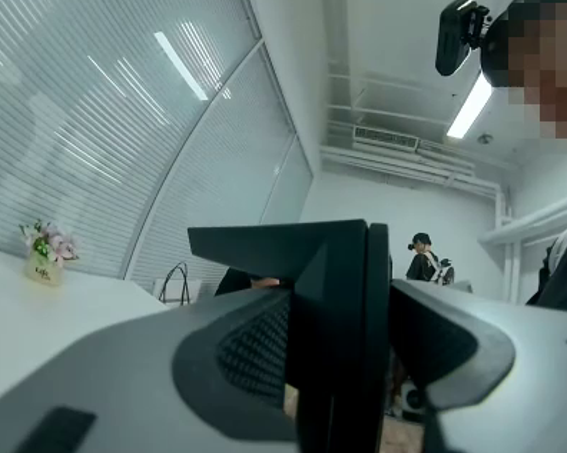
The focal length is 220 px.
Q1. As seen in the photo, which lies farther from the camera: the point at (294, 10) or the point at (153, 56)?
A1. point at (294, 10)

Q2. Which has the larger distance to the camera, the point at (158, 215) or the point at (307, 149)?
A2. point at (307, 149)

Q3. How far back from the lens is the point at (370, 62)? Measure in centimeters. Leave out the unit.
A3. 180.2

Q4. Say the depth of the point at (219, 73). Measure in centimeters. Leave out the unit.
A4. 100.6

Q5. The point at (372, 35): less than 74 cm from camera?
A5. No

